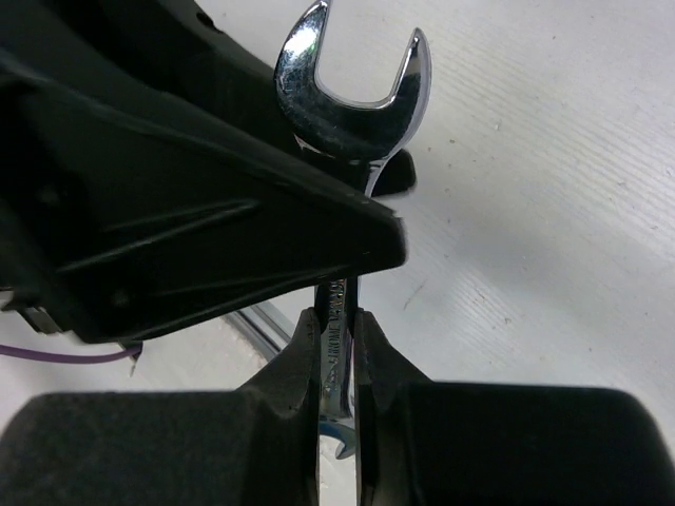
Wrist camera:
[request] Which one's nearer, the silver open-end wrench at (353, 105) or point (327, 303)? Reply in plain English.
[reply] Of the silver open-end wrench at (353, 105) and point (327, 303), the camera is closer to the silver open-end wrench at (353, 105).
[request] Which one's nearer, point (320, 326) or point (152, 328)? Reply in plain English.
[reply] Of point (320, 326) and point (152, 328), the camera is closer to point (152, 328).
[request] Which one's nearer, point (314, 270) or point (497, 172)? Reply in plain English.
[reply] Of point (314, 270) and point (497, 172), the camera is closer to point (314, 270).
